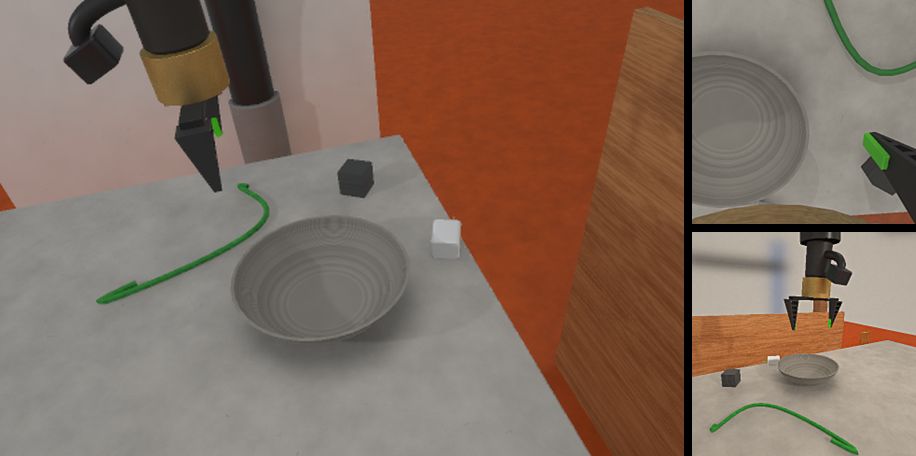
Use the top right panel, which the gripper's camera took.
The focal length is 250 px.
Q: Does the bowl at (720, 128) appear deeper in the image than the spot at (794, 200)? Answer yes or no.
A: no
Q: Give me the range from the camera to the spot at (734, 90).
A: The spot at (734, 90) sits 24.6 cm from the camera.
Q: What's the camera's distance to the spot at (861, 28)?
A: Seen from the camera, the spot at (861, 28) lies at a depth of 25.1 cm.
